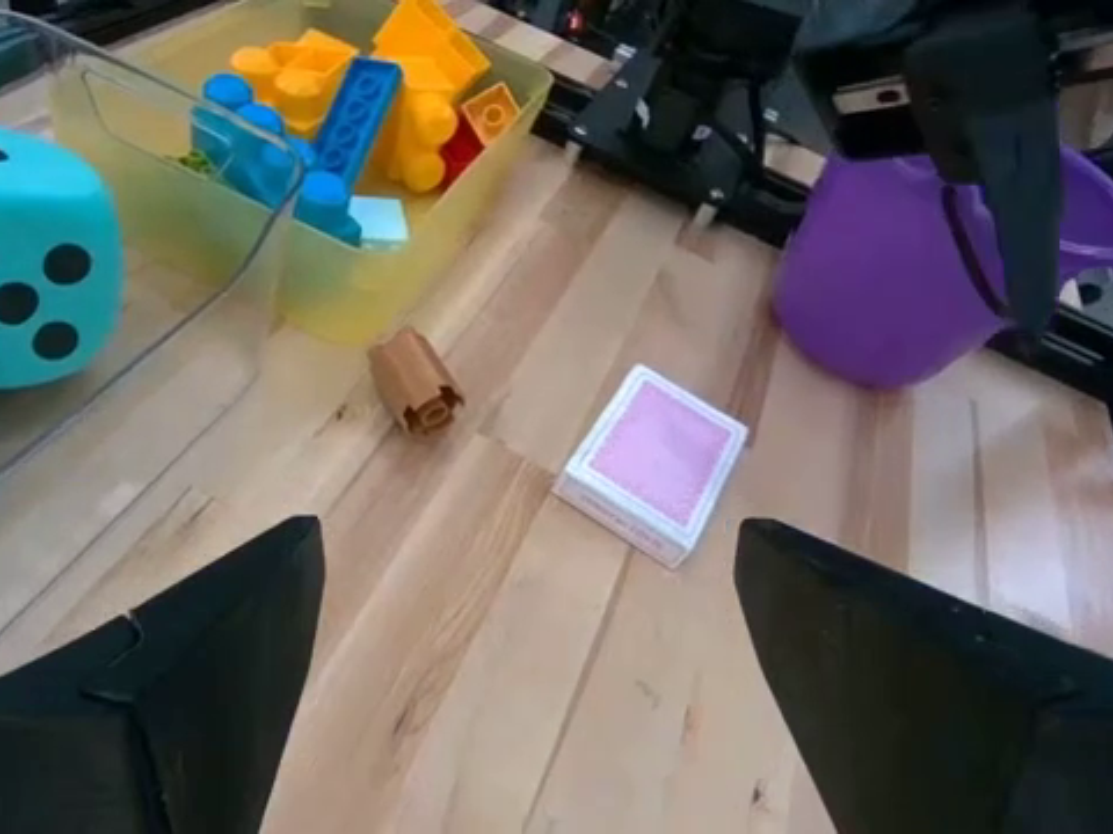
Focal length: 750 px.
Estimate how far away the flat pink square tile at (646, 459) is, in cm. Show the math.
Real size ≈ 6.6 cm
Opposite edges: (592, 427), (715, 501)
Size in the image = √((715 − 592)² + (501 − 427)²) = 144 px
Depth = focal length × real size ÷ size in the image = 750 × 6.6 ÷ 144 = 34.4 cm
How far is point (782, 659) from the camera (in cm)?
9.3
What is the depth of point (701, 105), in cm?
51.8
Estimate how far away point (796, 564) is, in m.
0.089
